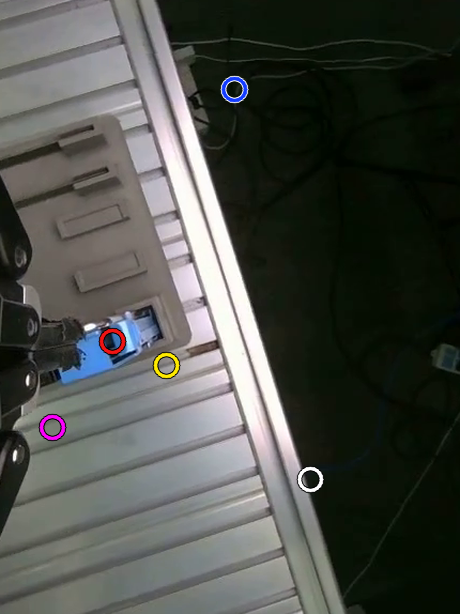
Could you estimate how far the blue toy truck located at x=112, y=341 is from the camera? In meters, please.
0.216 meters

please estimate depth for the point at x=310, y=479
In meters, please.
1.222 meters

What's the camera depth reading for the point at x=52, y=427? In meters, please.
0.370 meters

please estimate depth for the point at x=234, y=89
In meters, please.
1.196 meters

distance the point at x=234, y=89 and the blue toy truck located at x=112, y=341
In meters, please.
1.169 meters

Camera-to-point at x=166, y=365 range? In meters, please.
0.375 meters

